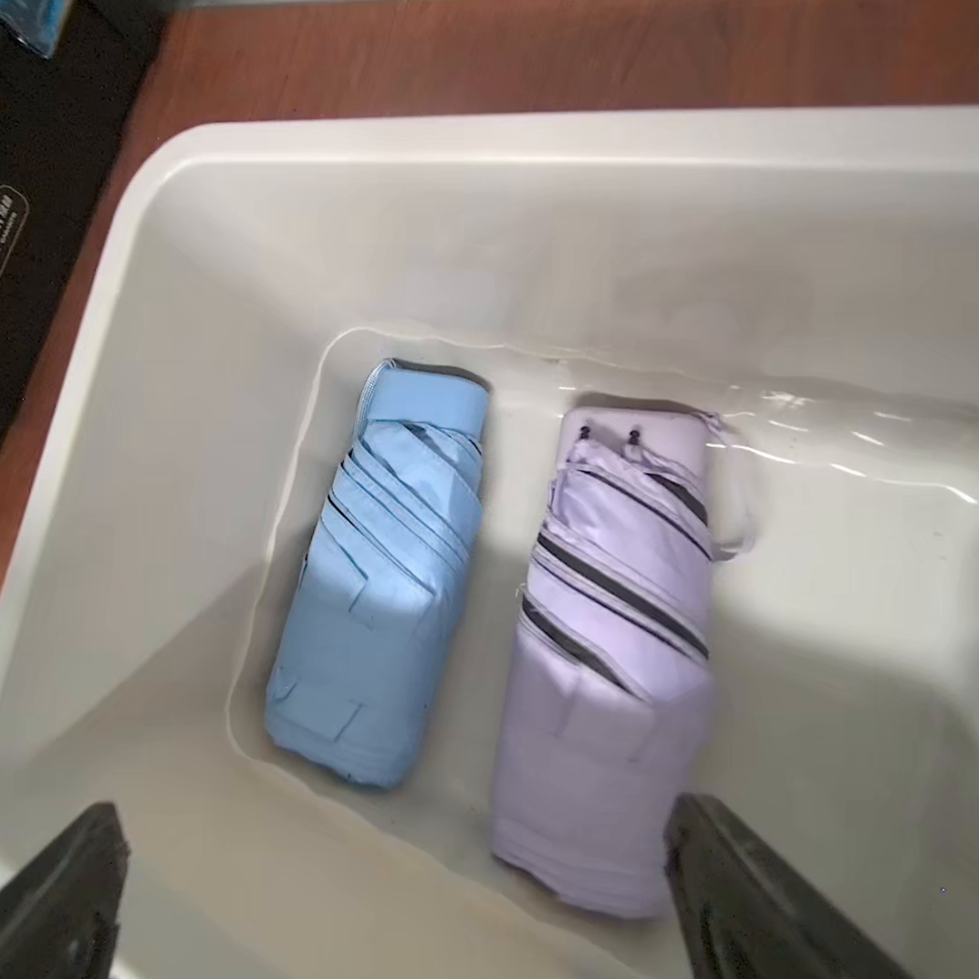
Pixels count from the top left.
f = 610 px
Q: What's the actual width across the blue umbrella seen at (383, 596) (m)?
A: 0.069 meters
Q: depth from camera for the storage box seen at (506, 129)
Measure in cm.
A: 14.6 centimeters
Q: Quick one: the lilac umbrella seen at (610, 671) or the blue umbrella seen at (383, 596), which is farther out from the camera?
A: the blue umbrella
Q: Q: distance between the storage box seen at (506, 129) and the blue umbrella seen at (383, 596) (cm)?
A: 16.0 centimeters
